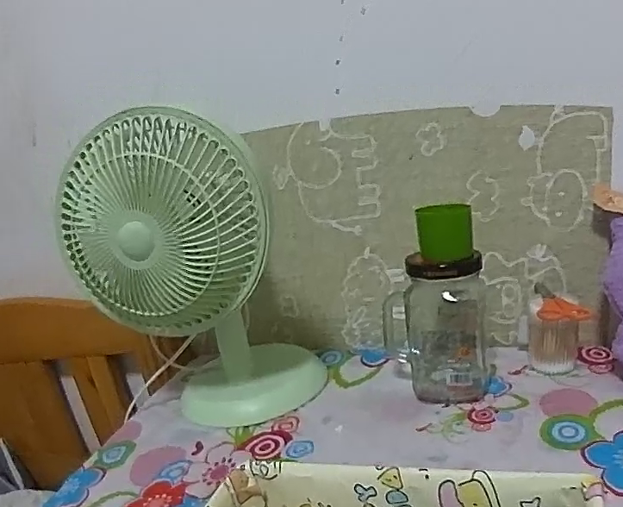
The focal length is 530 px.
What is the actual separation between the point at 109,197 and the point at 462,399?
0.38 m

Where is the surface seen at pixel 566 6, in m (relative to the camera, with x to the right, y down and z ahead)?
(0.249, -0.286, 0.488)

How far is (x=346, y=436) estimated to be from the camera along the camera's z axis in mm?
460

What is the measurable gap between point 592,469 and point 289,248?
0.43 m

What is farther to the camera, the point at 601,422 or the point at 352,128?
the point at 352,128

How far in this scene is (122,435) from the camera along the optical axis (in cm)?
54.1

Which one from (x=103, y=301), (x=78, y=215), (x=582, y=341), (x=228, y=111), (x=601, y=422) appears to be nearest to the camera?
(x=601, y=422)

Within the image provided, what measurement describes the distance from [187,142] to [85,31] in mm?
417

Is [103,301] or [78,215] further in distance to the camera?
[103,301]

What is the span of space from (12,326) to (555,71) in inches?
34.58

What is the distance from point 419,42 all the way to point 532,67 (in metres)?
0.12

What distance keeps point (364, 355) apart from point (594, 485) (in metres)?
0.43

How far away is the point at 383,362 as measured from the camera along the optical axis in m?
0.60

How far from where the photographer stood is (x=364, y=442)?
0.45 meters

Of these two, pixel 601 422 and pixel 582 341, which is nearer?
pixel 601 422

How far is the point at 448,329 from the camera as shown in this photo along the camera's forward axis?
0.46m

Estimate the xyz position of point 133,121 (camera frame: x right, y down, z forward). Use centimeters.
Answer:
(-15.4, -11.8, 43.0)

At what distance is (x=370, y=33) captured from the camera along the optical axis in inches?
22.27

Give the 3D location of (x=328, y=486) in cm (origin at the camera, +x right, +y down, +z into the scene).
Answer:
(0.6, 11.8, 25.4)

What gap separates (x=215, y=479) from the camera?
43.1 centimetres

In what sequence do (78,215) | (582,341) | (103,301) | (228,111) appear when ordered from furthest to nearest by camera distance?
(228,111), (582,341), (103,301), (78,215)

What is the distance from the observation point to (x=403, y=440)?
1.435 feet

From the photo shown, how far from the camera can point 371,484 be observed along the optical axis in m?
0.25
